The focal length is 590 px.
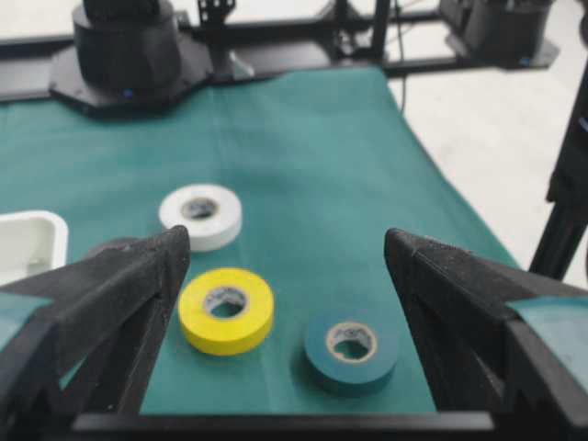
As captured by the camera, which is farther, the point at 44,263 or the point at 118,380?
the point at 44,263

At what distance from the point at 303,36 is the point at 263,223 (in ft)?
1.509

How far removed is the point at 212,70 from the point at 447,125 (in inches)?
62.71

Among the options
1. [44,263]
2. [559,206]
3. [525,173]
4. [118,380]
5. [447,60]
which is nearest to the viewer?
[118,380]

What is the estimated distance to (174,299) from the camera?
152mm

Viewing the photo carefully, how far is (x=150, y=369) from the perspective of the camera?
0.136 metres

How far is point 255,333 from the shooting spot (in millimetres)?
449

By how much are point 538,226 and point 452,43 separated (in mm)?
1067

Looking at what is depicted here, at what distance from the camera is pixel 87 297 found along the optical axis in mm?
104

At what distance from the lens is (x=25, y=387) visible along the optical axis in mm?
88

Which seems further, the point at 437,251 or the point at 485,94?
the point at 485,94

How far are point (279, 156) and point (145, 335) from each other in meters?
0.531

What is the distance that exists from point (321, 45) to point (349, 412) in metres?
0.630

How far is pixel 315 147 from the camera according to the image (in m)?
0.677

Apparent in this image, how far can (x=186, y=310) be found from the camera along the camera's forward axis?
1.511ft

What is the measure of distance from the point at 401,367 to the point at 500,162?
1.716 m

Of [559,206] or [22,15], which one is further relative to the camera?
[22,15]

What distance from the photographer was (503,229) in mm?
1743

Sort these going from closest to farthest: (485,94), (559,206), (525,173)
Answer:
(559,206) → (525,173) → (485,94)

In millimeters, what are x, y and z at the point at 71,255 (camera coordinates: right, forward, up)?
(-199, 529, -36)

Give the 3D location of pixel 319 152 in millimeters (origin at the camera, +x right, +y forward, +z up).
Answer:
(33, 668, 73)

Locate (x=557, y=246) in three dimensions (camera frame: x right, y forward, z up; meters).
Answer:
(0.201, 0.443, -0.023)

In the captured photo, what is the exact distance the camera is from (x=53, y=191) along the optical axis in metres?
0.600
